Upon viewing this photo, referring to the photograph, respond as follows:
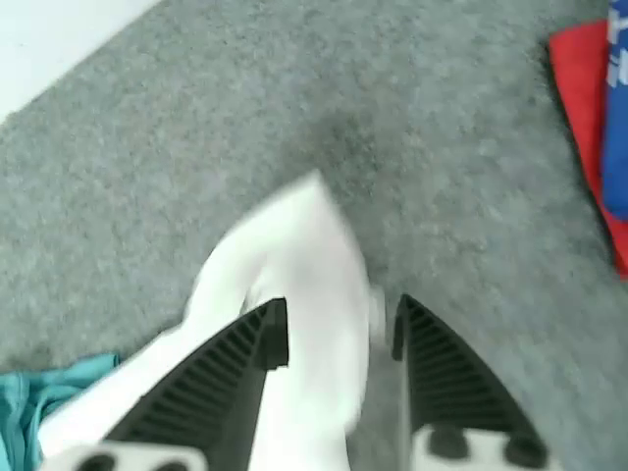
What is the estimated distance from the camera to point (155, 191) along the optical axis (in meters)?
0.334

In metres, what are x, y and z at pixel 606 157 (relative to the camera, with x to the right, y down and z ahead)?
(0.168, -0.045, 0.253)

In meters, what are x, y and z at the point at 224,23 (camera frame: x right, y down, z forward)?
(-0.070, -0.171, 0.355)

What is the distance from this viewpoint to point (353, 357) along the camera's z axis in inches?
11.24

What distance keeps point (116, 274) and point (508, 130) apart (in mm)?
297

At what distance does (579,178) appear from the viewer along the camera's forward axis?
11.55 inches

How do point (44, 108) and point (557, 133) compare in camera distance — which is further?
point (44, 108)

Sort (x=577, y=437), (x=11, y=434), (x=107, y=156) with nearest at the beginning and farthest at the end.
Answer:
1. (x=577, y=437)
2. (x=11, y=434)
3. (x=107, y=156)

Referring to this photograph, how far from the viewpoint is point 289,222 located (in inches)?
12.41

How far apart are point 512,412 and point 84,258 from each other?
32.4 centimetres

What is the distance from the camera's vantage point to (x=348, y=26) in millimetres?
339

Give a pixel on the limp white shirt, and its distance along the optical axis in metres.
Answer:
(314, 246), 0.308 metres

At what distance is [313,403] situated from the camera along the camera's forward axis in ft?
0.918

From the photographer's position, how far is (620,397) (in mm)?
267

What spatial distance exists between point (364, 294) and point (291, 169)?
0.344ft

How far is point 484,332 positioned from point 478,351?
0.043 ft

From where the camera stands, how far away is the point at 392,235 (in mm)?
304

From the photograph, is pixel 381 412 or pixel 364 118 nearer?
pixel 381 412
